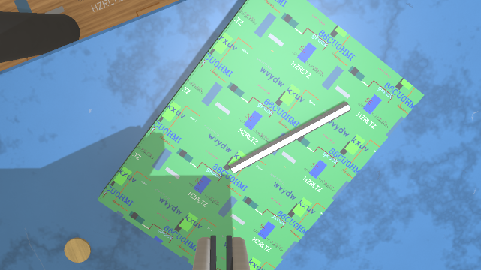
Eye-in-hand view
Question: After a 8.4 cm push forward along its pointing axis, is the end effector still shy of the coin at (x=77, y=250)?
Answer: yep

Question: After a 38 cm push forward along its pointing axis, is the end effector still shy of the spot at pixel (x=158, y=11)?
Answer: nope

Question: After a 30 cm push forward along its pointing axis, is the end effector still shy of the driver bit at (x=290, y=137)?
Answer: nope

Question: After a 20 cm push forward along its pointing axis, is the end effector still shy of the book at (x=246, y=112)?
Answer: nope

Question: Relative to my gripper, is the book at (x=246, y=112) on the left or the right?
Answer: Right for the book at (x=246, y=112).

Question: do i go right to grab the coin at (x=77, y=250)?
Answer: nope

